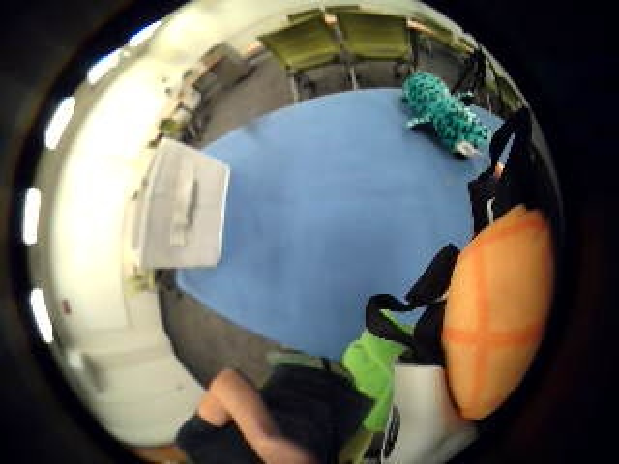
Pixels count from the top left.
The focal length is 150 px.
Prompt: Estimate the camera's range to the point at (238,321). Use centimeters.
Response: 25.4

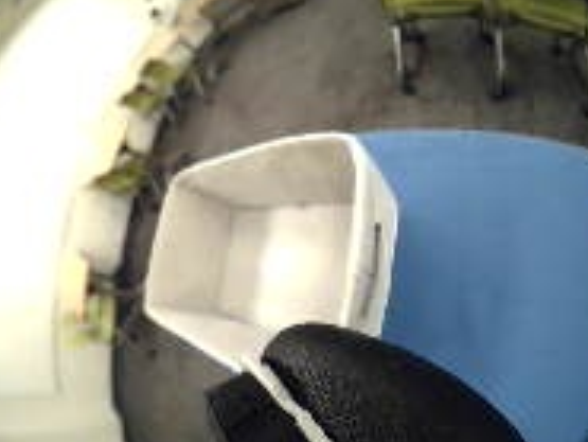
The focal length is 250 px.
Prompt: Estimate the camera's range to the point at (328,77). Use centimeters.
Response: 154.3

